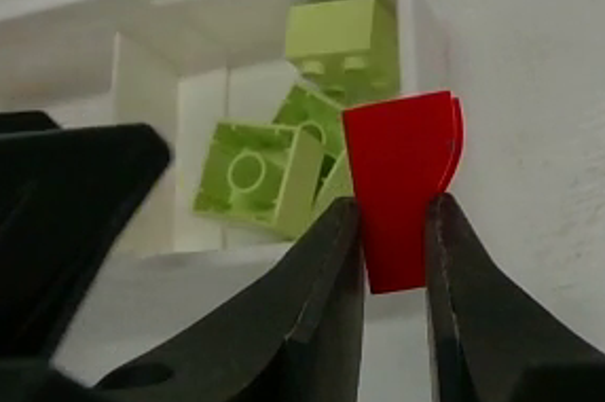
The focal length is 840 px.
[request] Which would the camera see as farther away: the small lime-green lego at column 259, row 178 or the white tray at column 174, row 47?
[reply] white tray
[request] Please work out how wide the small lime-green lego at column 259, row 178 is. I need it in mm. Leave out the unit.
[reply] 36
